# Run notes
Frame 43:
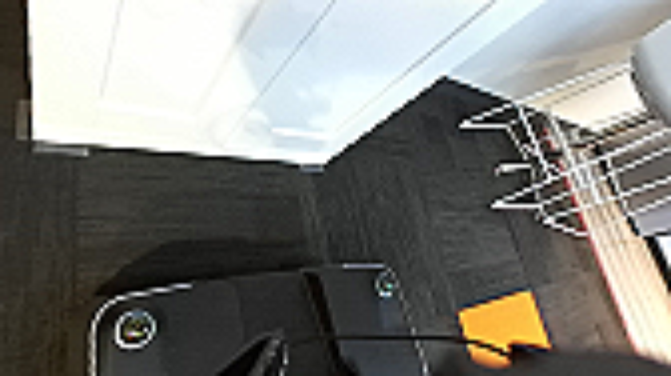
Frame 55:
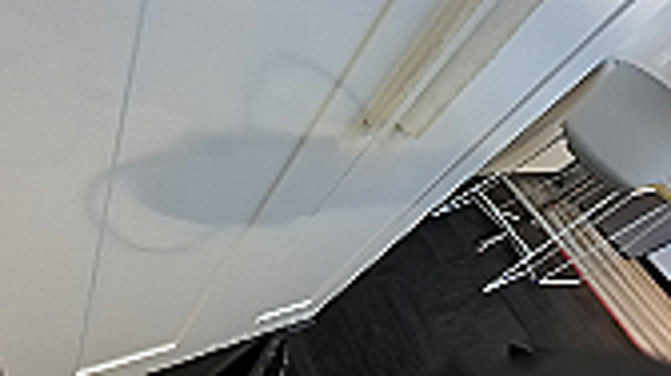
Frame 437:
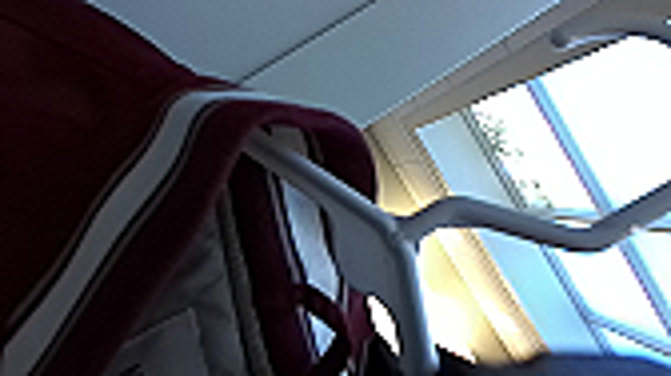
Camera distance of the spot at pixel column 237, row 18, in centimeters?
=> 30.1cm.
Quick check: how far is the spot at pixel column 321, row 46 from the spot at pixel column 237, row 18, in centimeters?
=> 7.4cm.
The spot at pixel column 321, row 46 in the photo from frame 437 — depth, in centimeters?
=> 31.9cm.
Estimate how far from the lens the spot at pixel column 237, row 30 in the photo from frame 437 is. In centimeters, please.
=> 30.6cm.
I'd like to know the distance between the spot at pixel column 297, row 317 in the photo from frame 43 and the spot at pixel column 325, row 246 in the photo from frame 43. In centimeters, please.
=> 41.3cm.
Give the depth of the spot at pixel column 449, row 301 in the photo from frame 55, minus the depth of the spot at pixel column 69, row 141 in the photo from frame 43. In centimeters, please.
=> 82.2cm.
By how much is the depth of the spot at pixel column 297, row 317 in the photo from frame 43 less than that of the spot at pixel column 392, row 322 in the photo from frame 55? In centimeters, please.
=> 66.4cm.
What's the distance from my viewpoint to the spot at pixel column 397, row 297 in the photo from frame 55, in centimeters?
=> 149.4cm.
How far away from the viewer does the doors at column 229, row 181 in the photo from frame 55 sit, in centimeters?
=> 44.2cm.
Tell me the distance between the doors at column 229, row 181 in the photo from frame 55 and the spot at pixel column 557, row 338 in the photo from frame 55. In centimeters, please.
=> 207.8cm.
